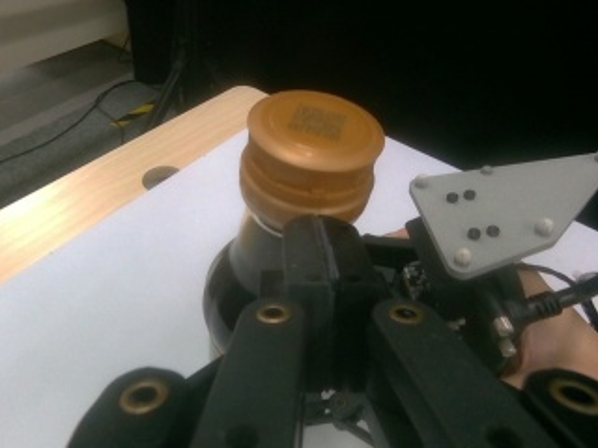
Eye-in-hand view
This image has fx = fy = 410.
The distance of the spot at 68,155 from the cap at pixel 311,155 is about 61.8 inches.
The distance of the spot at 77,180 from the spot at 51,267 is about 5.6 inches.
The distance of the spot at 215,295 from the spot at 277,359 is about 4.3 inches.
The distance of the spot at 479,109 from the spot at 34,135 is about 59.0 inches.
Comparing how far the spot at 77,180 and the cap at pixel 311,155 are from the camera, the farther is the spot at 77,180.
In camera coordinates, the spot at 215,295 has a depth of 6.6 inches.
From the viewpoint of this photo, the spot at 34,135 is 57.6 inches away.
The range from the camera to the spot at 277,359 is 2.4 inches.
